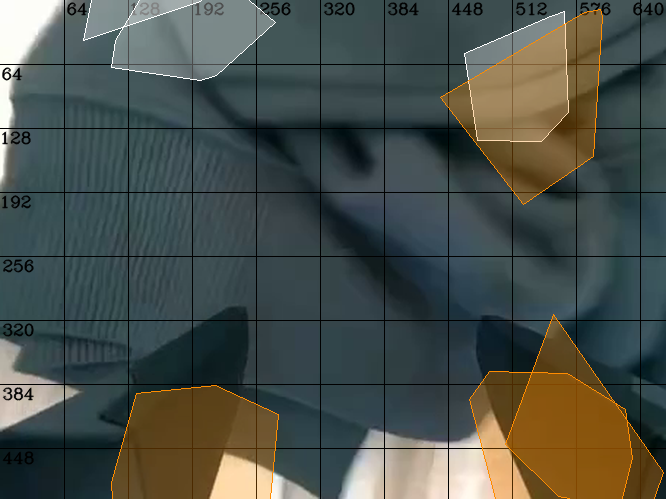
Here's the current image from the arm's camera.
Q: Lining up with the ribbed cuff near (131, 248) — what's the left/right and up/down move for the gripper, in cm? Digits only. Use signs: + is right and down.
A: -6.2, -1.4
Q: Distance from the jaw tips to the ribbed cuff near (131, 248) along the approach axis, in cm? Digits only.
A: 2.8
